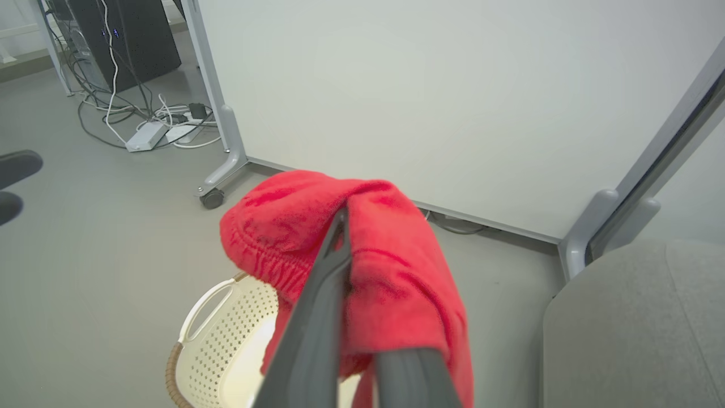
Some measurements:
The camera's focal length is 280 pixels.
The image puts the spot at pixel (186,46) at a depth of 213 cm.
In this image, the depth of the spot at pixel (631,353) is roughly 26 cm.
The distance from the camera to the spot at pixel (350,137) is 70 cm.
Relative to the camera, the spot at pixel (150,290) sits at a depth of 61 cm.
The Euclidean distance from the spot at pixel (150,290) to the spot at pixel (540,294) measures 90 cm.
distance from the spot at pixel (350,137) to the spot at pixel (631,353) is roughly 62 cm
